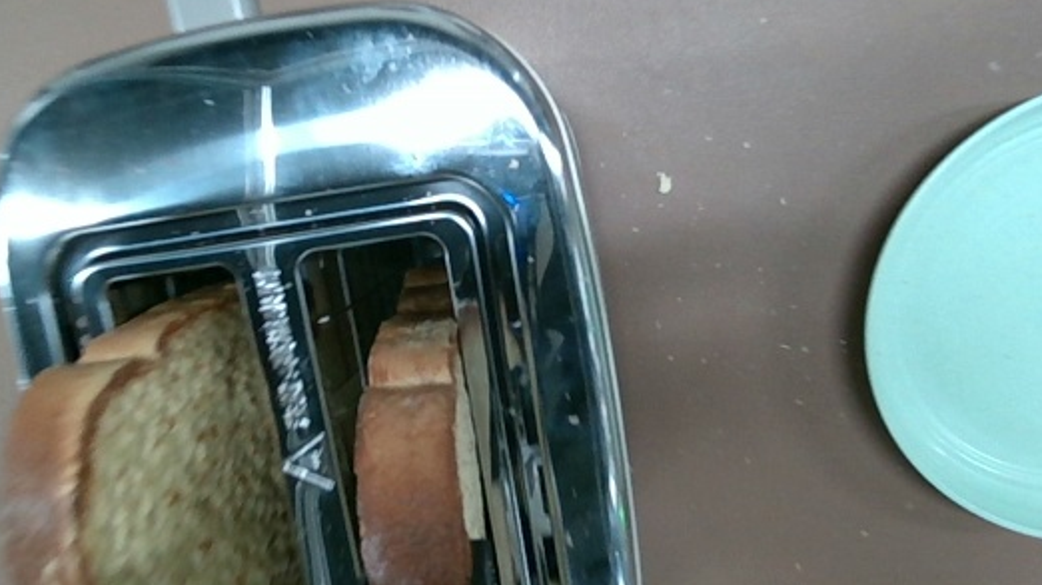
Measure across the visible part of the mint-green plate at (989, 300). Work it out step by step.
Physical span ≈ 17.4 cm
Edge pixels: (988, 124), (988, 518)
Span in the image = 518 − 124 = 394 px
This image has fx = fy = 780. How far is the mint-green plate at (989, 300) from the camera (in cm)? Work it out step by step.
Depth = focal length × physical span / span in the image = 780 × 17.4 / 394 = 34.4 cm
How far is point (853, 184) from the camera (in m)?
0.341
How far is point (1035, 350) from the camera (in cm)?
33.9
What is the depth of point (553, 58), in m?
0.346
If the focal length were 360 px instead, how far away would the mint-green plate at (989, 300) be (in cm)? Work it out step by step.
Depth = focal length × physical span / span in the image = 360 × 17.4 / 394 = 15.9 cm
